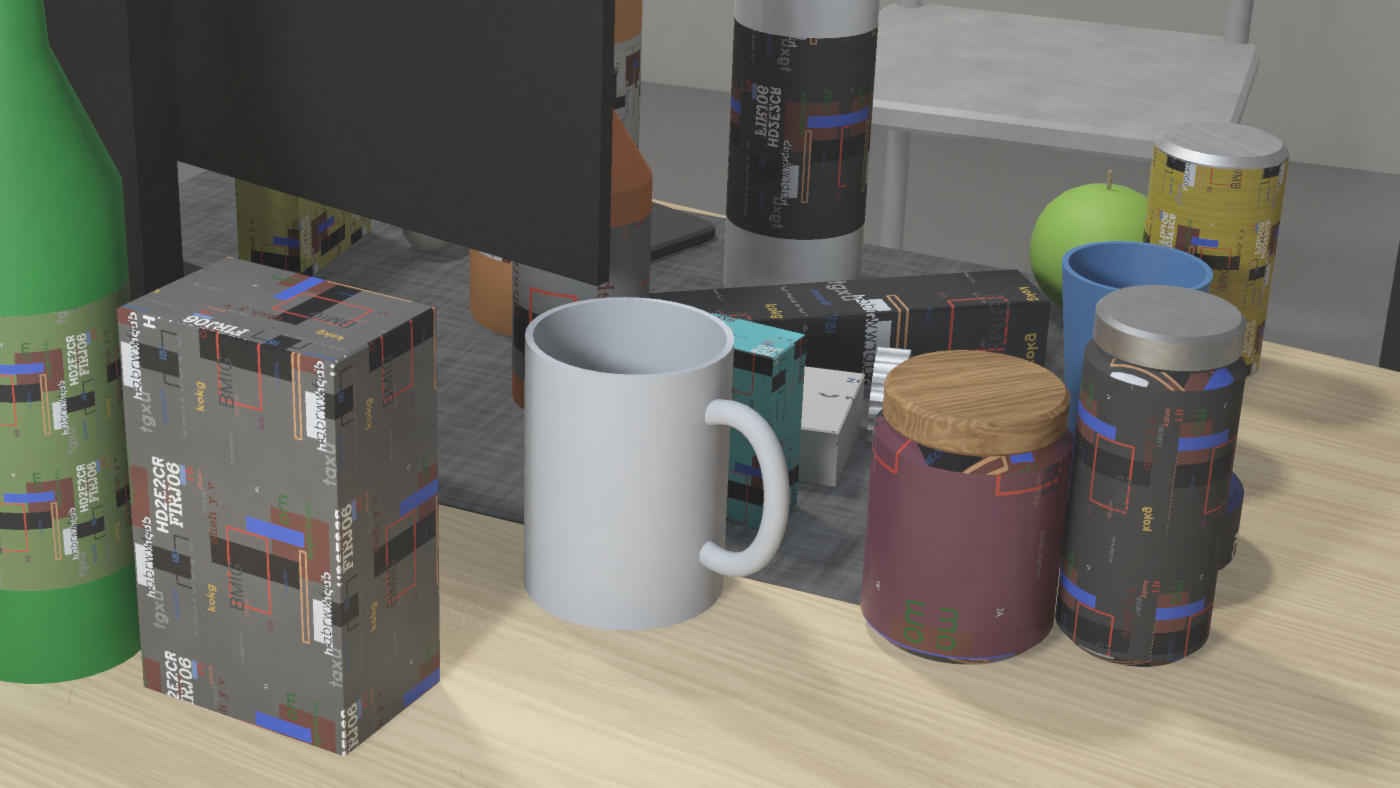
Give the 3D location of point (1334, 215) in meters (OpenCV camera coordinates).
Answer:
(0.958, -0.269, 3.519)

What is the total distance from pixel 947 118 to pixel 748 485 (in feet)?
4.63

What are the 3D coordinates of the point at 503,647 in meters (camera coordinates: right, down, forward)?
(-0.078, 0.100, 0.920)

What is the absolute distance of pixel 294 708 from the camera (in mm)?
847

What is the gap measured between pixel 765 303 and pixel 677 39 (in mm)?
2891

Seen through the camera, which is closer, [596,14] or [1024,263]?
[596,14]

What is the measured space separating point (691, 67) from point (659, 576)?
3.14 meters

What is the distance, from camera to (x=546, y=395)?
2.978ft

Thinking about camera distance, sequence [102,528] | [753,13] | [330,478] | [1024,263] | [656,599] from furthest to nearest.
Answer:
[1024,263], [753,13], [656,599], [102,528], [330,478]

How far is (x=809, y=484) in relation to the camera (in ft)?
3.48

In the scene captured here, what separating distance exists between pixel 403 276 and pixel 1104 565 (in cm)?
51.0

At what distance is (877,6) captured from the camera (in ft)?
3.99

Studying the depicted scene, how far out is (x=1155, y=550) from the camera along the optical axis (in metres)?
0.90

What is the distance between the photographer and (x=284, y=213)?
124.8cm

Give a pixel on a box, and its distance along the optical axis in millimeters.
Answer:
(284, 498), 813 millimeters

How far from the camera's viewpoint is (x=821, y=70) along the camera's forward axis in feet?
3.95

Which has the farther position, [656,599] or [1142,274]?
[1142,274]

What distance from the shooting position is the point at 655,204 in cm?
138.0
